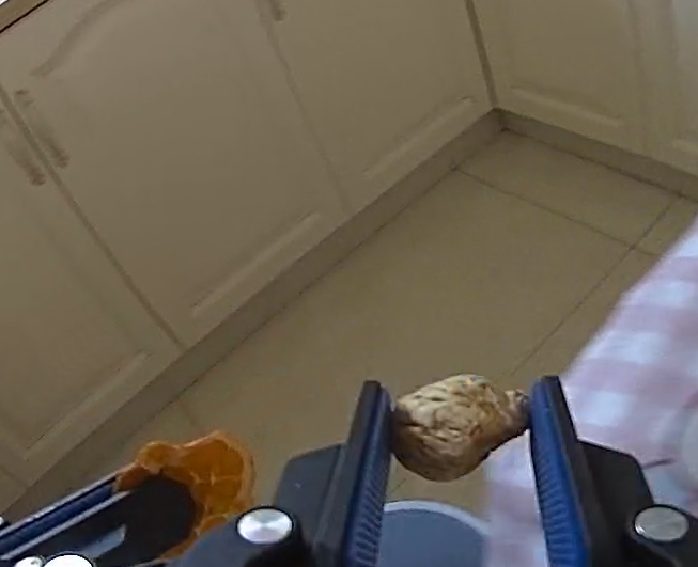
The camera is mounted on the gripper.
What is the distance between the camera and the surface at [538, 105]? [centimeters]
134.8
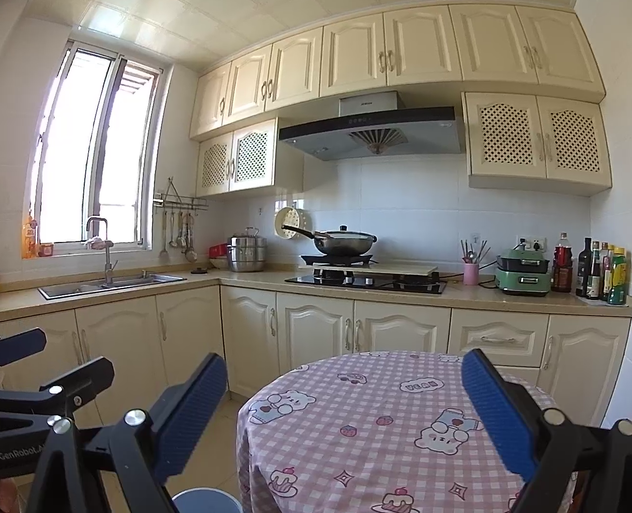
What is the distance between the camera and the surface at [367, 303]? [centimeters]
123.2
